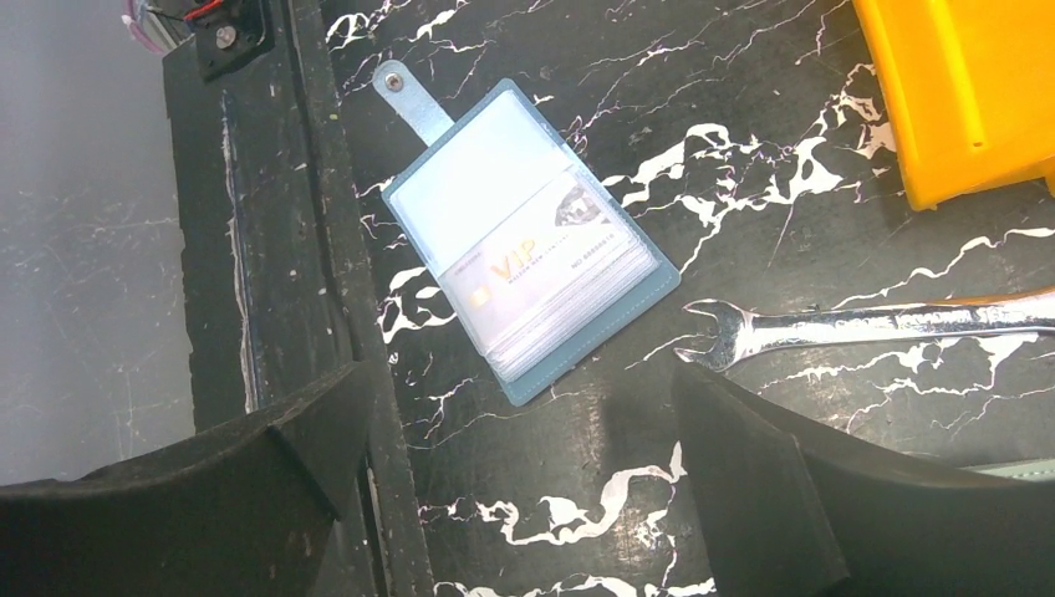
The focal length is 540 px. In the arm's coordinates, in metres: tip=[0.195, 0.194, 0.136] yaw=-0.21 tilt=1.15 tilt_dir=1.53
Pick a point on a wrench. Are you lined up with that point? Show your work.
Wrench: pixel (1013, 314)
Where the gripper would land, going straight down: (599, 398)
Gap right in the picture ≈ 0.167 m
Gap up in the picture ≈ 0.025 m
Picture right, in the arm's axes = (cos(yaw), sin(yaw)) = (cos(-0.21), sin(-0.21)) = (0.978, -0.208)
Picture up, in the arm's axes = (-sin(yaw), cos(yaw)) = (0.208, 0.978)
Move = gap right × picture right + gap up × picture up = 0.167 × (0.978, -0.208) + 0.025 × (0.208, 0.978) = (0.169, -0.010) m
Goal = tip + move = (0.195, 0.194) + (0.169, -0.010) = (0.364, 0.184) m
Length of the move = √(0.169² + (-0.010)²) = 0.169 m
Lined up (within 0.02 m)? 0.169 ≥ 0.02, so no
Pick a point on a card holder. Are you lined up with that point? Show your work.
Card holder: pixel (548, 266)
Where the gripper would land, going straight down: (599, 398)
Gap right in the picture ≈ -0.019 m
Gap up in the picture ≈ 0.064 m
Picture right, in the arm's axes = (cos(yaw), sin(yaw)) = (cos(-0.21), sin(-0.21)) = (0.978, -0.208)
Picture up, in the arm's axes = (-sin(yaw), cos(yaw)) = (0.208, 0.978)
Move = gap right × picture right + gap up × picture up = -0.019 × (0.978, -0.208) + 0.064 × (0.208, 0.978) = (-0.005, 0.067) m
Goal = tip + move = (0.195, 0.194) + (-0.005, 0.067) = (0.190, 0.261) m
Length of the move = √((-0.005)² + 0.067²) = 0.067 m
Lined up (within 0.02 m)? 0.067 ≥ 0.02, so no
